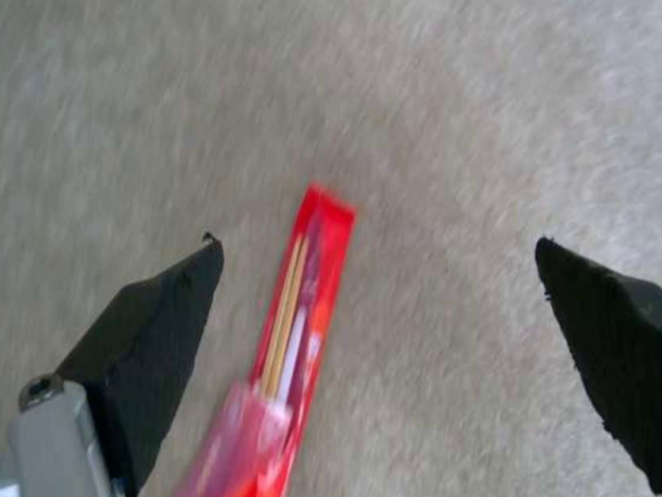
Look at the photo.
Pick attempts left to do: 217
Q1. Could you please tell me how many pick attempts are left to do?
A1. There are 217 pick attempts left to do.

Q2. The point at (486, 118) vs the red wrapper near (286, 368), which is nearer the lens?
A2. red wrapper near (286, 368)

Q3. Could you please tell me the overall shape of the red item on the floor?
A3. Long and narrow

Q4. Between the point at (594, 251) and the point at (94, 397), which is at greater depth?
A4. point at (594, 251)

Q5. Farther one, the point at (443, 326) or the point at (100, 363)?
A5. point at (443, 326)

Q6. Check whether the distance from the camera to the point at (404, 96) is below 72 cm. True or false?
A6. True

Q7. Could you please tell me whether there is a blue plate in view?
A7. No, there is no blue plate in view.

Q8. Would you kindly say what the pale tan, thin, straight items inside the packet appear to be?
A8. They appear to be a pair of wooden chopsticks.

